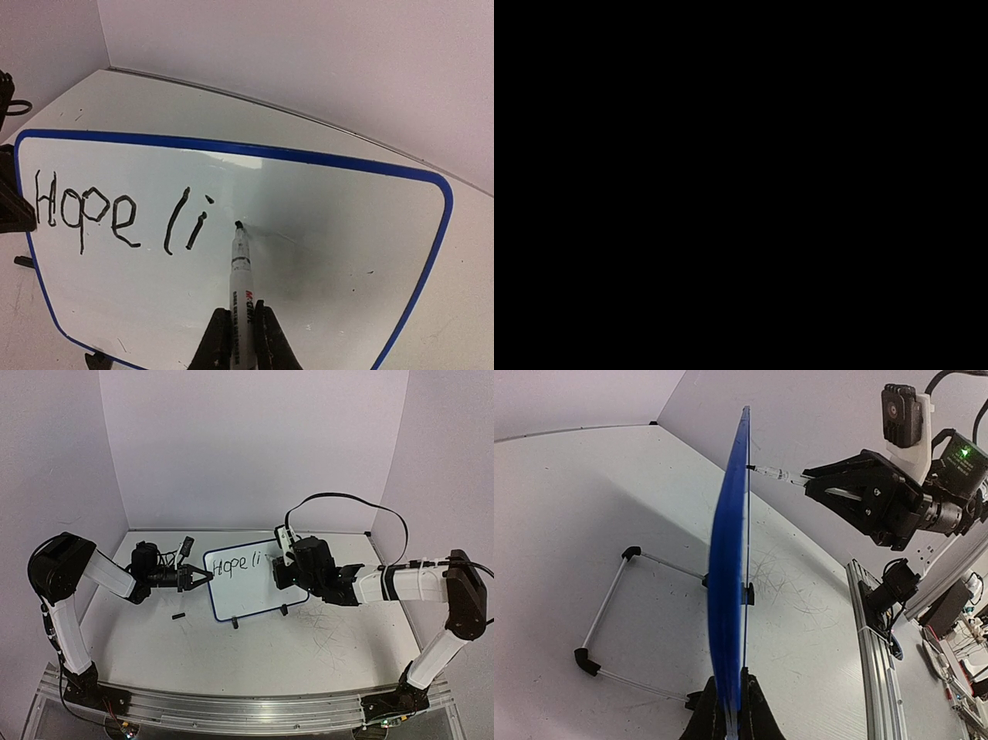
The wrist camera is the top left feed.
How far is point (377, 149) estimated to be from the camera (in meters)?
0.444

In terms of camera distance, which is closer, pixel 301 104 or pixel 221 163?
pixel 221 163

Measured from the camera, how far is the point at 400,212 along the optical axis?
13.3 cm

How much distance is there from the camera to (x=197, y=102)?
511 mm

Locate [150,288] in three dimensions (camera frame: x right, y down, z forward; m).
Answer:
(-0.063, 0.071, 0.167)

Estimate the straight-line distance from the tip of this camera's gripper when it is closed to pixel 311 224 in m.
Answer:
0.067

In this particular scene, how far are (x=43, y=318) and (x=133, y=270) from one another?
0.666 ft

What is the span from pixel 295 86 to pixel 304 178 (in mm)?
412

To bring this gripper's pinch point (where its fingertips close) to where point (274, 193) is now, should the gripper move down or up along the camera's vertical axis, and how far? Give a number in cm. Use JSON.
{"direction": "up", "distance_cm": 4.7}

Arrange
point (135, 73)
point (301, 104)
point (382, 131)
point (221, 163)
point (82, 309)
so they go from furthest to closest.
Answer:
point (135, 73) → point (301, 104) → point (382, 131) → point (82, 309) → point (221, 163)

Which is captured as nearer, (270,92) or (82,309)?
(82,309)

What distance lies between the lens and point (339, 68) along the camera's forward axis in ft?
1.387

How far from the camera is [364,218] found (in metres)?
0.136

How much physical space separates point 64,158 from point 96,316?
0.136 meters

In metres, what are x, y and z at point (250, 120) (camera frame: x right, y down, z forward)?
(0.016, -0.120, 0.476)

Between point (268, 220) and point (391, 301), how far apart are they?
10.5 centimetres

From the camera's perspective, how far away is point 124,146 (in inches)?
5.64

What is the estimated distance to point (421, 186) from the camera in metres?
0.127

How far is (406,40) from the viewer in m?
0.326

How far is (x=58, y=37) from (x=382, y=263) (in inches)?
29.77

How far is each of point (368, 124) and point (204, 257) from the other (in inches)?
17.66

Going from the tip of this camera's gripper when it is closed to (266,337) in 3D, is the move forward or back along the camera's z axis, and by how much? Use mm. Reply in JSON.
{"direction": "back", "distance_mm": 25}

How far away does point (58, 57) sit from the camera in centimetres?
50.6

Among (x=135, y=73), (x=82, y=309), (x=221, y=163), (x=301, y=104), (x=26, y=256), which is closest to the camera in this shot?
(x=221, y=163)

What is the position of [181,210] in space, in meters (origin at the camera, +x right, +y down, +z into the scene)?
(-0.034, 0.014, 0.148)

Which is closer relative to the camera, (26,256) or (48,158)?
(48,158)

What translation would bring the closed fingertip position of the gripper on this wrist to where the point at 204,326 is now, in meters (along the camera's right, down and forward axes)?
(-0.029, 0.049, 0.076)
